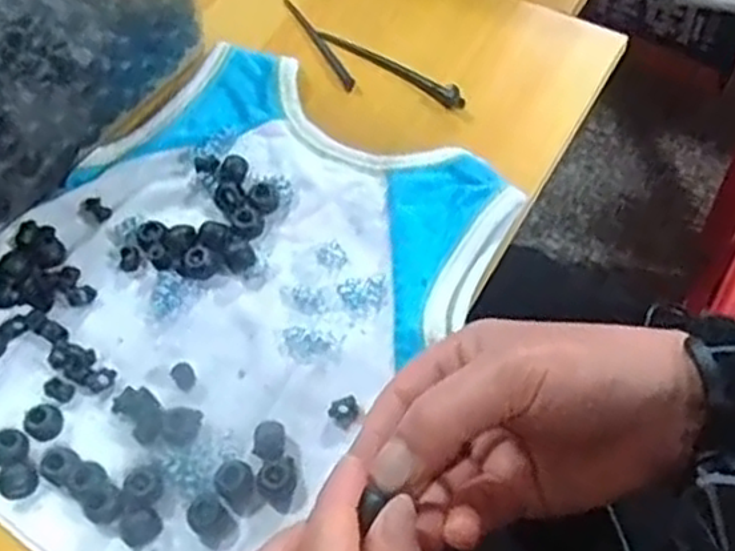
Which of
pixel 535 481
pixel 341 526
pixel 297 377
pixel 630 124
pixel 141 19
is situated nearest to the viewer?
pixel 341 526

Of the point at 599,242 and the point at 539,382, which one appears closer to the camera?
the point at 539,382

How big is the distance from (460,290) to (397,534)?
13.9cm

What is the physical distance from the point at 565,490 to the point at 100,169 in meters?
0.278

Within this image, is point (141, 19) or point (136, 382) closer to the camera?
point (136, 382)

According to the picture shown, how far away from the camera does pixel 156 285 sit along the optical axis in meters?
0.416

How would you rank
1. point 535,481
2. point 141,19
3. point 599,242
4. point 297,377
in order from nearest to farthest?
point 535,481 → point 297,377 → point 141,19 → point 599,242

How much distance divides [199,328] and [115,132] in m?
0.125

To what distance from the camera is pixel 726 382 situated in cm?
31.4

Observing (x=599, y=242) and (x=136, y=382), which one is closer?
(x=136, y=382)

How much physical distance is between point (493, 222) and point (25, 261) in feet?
0.727

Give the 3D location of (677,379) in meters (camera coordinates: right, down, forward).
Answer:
(0.113, 0.038, 0.318)

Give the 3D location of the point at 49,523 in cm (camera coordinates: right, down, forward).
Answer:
(-12.9, 10.1, 37.0)

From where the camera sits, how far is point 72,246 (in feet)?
1.425

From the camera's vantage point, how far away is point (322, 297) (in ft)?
1.349

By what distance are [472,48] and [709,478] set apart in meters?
0.270

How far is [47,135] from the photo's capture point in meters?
0.422

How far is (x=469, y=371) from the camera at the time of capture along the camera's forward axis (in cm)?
32.2

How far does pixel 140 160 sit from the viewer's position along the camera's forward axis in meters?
0.458

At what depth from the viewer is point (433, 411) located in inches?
12.45

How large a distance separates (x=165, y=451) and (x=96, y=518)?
3.6 centimetres

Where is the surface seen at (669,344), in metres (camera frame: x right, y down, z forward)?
(0.114, 0.026, 0.329)

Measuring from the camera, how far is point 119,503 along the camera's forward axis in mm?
364
